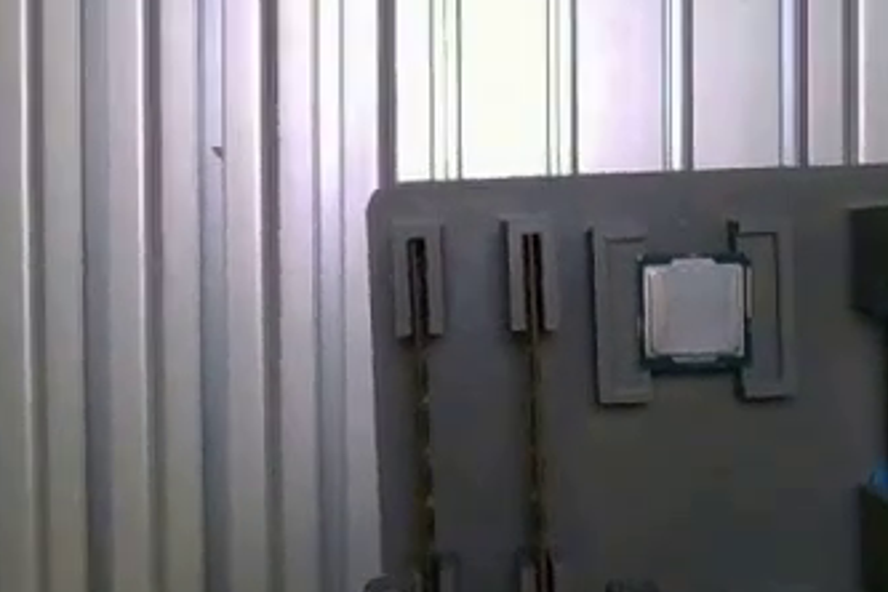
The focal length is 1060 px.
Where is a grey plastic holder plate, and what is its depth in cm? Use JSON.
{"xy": [705, 486], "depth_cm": 34.9}
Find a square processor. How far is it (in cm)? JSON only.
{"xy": [692, 294], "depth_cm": 33.6}
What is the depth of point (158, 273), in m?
0.35
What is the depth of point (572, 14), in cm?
35.5
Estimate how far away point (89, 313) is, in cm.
35.6
